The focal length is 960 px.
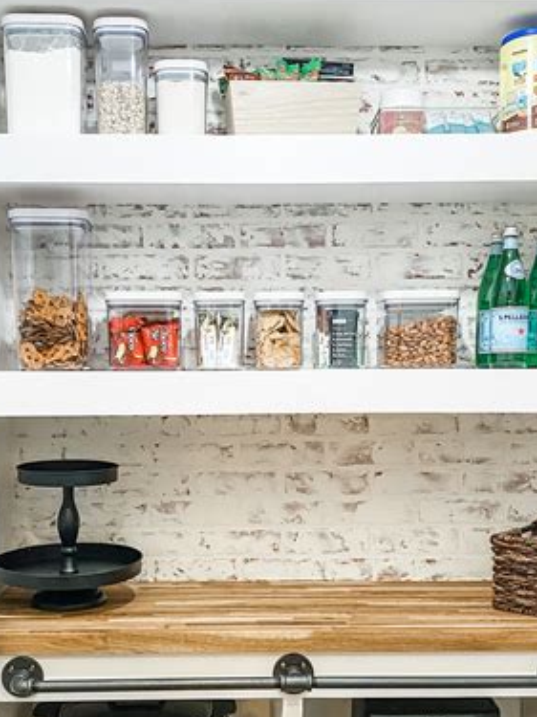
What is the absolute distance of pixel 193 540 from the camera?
2.22 m

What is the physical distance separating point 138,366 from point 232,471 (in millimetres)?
392

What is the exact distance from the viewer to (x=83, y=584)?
180 centimetres

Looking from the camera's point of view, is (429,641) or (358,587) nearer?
(429,641)

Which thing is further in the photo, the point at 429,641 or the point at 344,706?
the point at 344,706

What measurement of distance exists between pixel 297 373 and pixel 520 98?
0.73 m

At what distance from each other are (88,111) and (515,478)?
1.30 metres

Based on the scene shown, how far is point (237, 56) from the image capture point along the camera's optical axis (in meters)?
2.28

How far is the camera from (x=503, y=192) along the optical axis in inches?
84.3

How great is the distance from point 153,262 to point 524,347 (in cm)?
85

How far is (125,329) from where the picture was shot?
200 cm

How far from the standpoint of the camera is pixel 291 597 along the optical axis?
205cm

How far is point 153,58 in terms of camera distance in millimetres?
2261

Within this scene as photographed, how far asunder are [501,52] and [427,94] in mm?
223

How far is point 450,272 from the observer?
7.50 ft

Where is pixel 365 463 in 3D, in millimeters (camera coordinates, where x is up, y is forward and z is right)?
(-247, 2251, 229)

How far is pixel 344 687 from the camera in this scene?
1777 millimetres

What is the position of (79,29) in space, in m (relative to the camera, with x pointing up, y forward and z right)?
(0.67, 2.03, -0.39)

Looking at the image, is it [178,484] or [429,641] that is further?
[178,484]

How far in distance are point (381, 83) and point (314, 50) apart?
0.56 feet

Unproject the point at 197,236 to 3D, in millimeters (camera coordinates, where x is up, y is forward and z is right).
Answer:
(279, 2253, -164)
